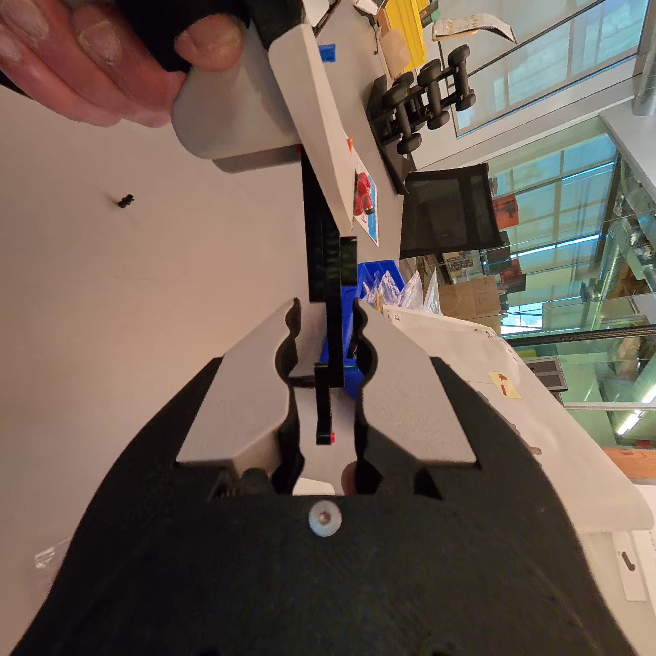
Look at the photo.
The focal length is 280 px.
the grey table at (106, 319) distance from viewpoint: 201 millimeters
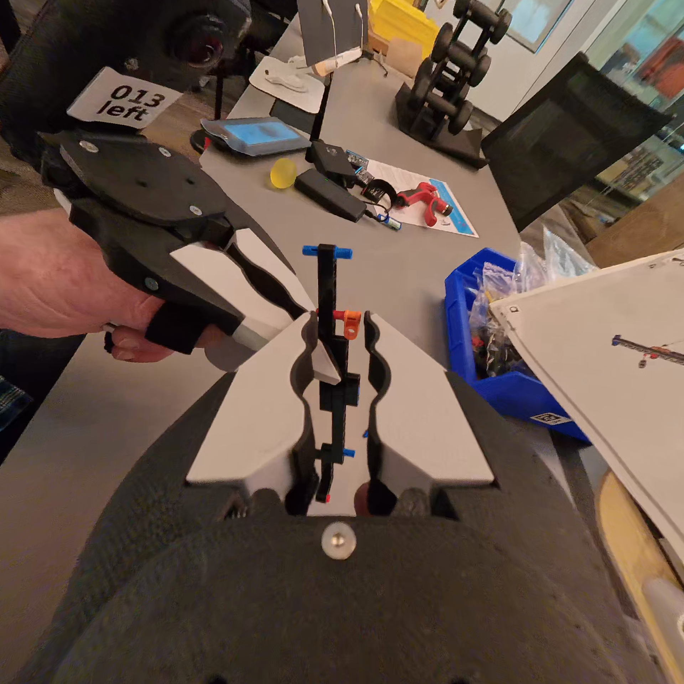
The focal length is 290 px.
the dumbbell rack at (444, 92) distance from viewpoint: 858 millimeters
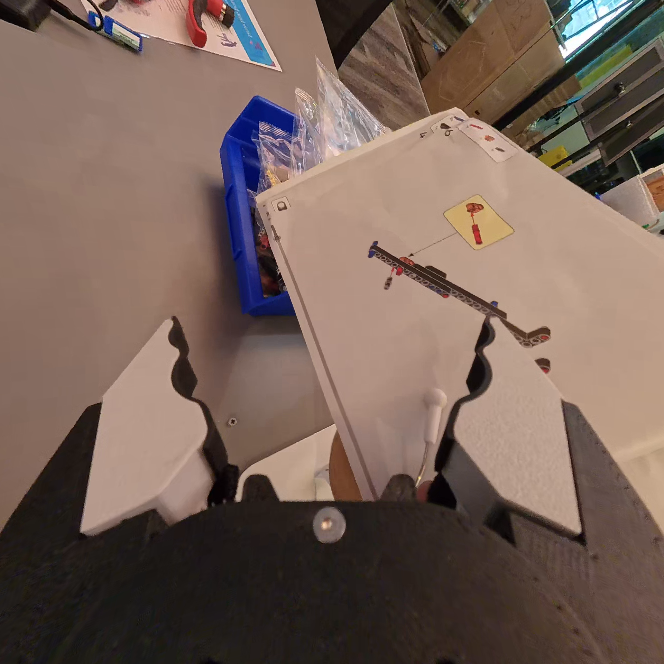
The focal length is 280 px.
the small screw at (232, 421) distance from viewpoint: 284 millimeters
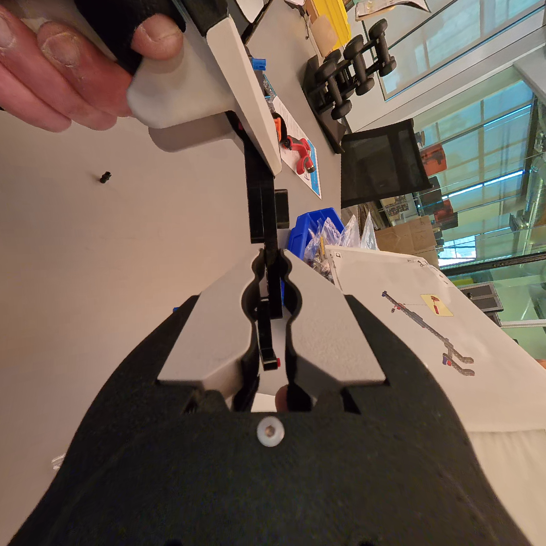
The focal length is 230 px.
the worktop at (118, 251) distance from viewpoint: 228 millimeters
